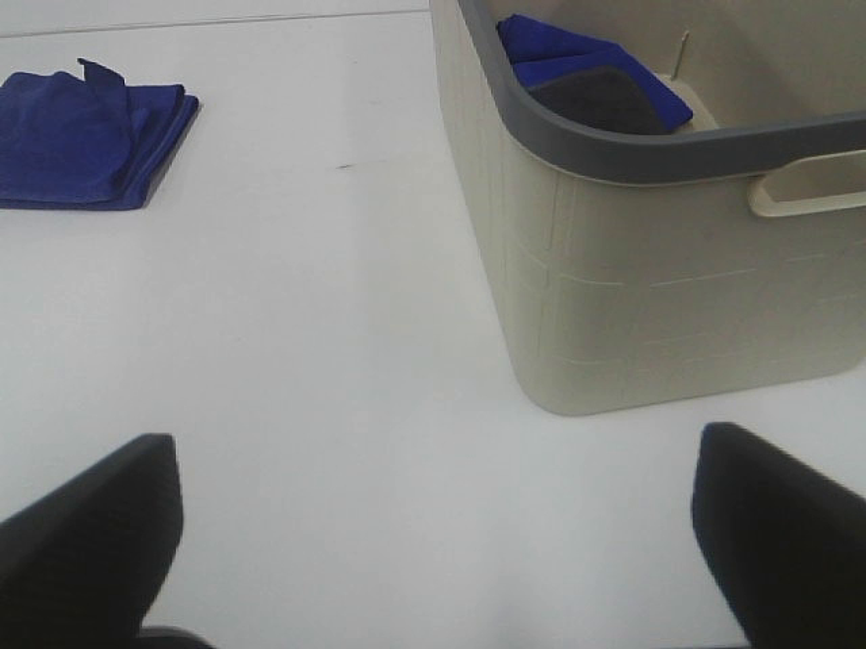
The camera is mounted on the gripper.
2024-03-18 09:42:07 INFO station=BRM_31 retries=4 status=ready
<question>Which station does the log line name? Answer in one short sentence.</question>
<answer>The log line names station BRM_31.</answer>
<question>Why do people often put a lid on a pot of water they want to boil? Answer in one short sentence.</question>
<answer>A lid traps heat so the water boils sooner.</answer>
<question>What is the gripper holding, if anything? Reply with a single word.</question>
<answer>Nothing</answer>
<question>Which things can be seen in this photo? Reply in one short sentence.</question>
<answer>There is a beige bin with a grey rim and dark cloth-like items inside, a folded blue cloth, a white table and dark gripper fingers.</answer>
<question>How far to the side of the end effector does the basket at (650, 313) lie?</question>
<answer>10.4cm to the right</answer>
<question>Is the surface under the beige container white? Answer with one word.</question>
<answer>Yes</answer>
